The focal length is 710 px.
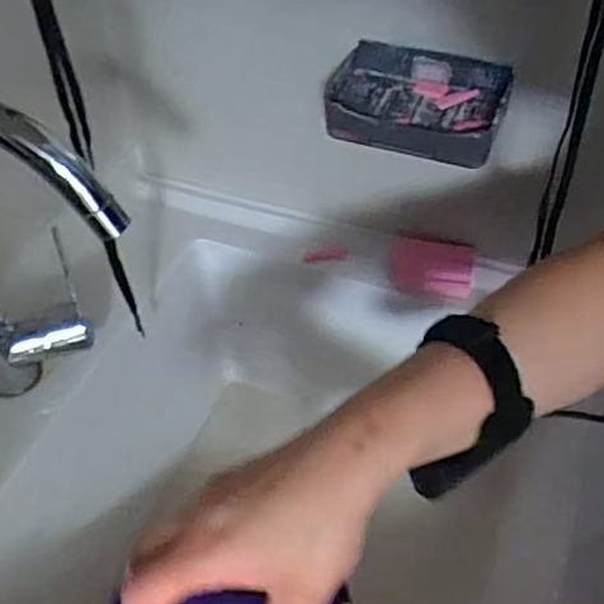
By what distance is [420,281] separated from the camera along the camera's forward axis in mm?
700

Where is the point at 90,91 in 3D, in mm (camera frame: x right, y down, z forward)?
(-220, -219, 737)

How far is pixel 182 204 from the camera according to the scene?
79.2 centimetres

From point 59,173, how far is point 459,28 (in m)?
0.314

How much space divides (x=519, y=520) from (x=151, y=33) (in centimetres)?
56.4

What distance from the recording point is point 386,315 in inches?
27.90

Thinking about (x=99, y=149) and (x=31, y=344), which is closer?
(x=31, y=344)

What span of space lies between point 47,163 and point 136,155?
409 mm

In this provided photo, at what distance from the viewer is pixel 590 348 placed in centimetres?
39.9

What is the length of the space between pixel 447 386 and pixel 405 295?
343 millimetres

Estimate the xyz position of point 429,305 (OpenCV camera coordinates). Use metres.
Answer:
(0.126, 0.003, 0.698)

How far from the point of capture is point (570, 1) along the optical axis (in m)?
0.488

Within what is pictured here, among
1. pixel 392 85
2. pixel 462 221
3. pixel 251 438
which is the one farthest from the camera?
pixel 251 438

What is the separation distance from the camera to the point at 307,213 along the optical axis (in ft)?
2.475

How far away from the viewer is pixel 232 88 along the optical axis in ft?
2.252

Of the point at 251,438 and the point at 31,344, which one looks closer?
the point at 31,344

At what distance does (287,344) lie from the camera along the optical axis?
79.3 cm

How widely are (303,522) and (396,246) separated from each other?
1.383 feet

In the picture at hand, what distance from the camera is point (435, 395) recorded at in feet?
1.172

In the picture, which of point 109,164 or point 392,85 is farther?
point 109,164

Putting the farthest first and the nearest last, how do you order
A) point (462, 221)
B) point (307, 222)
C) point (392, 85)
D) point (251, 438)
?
1. point (251, 438)
2. point (307, 222)
3. point (462, 221)
4. point (392, 85)

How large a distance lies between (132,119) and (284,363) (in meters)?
0.315

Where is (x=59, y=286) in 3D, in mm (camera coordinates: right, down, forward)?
(-240, -16, 701)
